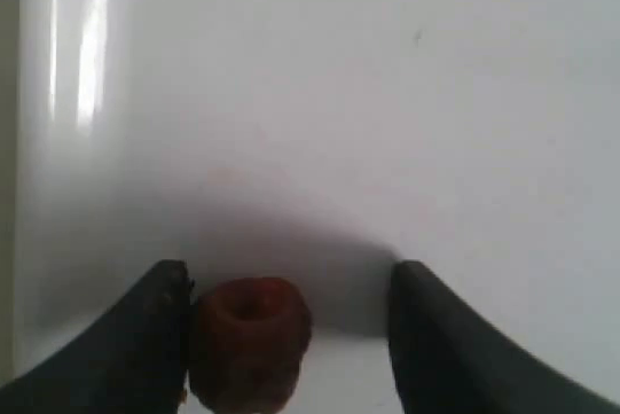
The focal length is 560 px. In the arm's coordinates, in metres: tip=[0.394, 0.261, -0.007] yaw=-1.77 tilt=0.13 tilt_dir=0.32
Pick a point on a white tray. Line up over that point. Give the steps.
White tray: pixel (298, 86)
Where the gripper would land: (295, 304)
Error right in the picture ≈ 0.000 m
Error up in the picture ≈ 0.046 m
Picture right, in the arm's axes = (cos(yaw), sin(yaw)) = (cos(-1.77), sin(-1.77)) = (-0.198, -0.980)
Picture up, in the arm's axes = (-sin(yaw), cos(yaw)) = (0.980, -0.198)
Move = error right · picture right + error up · picture up = 0.000 · (-0.198, -0.980) + 0.046 · (0.980, -0.198) = (0.045, -0.009) m
New position = tip + move = (0.394, 0.261) + (0.045, -0.009) = (0.439, 0.252) m
Length of the move = √(0.045² + (-0.009)²) = 0.046 m
Already lined up (within 0.02 m)? 0.046 ≥ 0.02, so no
